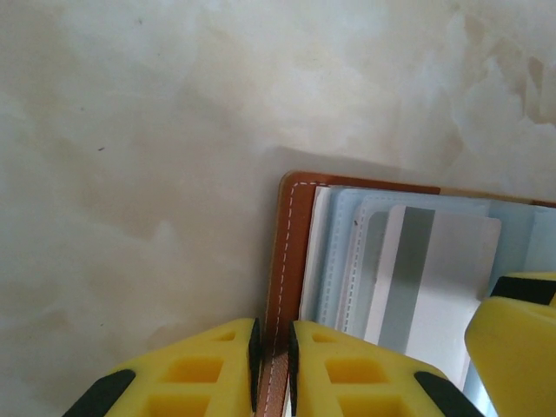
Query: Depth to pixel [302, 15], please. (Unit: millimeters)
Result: Roughly 88 millimeters from the viewpoint.
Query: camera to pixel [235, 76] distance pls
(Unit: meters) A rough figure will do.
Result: 0.08 meters or so.
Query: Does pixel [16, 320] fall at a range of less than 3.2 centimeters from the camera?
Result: No
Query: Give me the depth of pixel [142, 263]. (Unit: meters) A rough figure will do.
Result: Roughly 0.08 meters from the viewpoint.
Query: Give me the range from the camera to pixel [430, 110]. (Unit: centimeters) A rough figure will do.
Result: About 11 centimeters from the camera.
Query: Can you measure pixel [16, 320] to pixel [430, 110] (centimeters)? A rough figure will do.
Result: It comes to 13 centimeters.
